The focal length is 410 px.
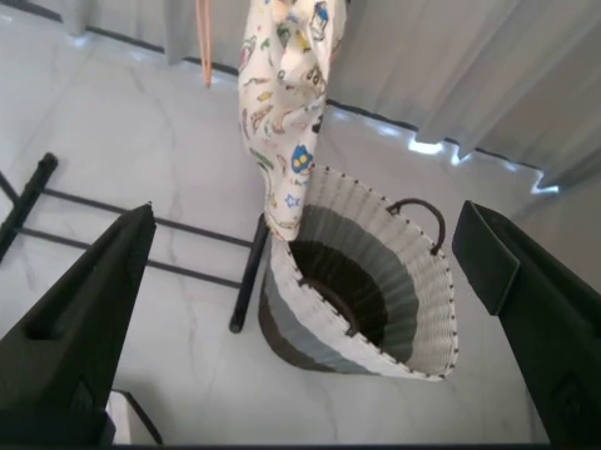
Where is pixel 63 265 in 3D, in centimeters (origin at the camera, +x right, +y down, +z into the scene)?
(-68.8, 11.8, 113.3)

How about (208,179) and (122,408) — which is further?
(208,179)

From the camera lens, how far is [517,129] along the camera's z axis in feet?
5.15

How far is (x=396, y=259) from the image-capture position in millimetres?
1068

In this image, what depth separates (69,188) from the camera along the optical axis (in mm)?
1240

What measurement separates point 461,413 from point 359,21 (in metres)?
1.24

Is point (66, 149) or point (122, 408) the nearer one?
point (122, 408)

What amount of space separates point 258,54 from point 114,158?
888 millimetres

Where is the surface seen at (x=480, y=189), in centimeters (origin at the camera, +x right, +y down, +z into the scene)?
(70.8, -14.1, 164.7)

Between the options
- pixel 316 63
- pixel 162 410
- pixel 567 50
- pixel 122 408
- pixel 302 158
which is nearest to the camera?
pixel 316 63

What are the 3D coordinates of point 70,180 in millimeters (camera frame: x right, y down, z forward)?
(-735, -142, 1251)

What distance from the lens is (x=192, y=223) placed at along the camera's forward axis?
1.29 meters

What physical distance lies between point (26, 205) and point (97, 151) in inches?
11.05

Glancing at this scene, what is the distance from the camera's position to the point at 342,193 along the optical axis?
1016 millimetres

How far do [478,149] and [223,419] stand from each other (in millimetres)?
1408

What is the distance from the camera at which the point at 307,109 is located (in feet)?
1.37

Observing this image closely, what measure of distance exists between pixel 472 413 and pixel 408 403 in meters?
0.21

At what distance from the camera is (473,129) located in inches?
62.34

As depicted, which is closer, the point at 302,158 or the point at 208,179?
the point at 302,158

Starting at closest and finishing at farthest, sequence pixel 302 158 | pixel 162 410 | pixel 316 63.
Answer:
pixel 316 63, pixel 302 158, pixel 162 410

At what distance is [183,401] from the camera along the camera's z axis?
1.06m

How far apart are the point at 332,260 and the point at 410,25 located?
0.77m

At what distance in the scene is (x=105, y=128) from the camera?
136.4cm
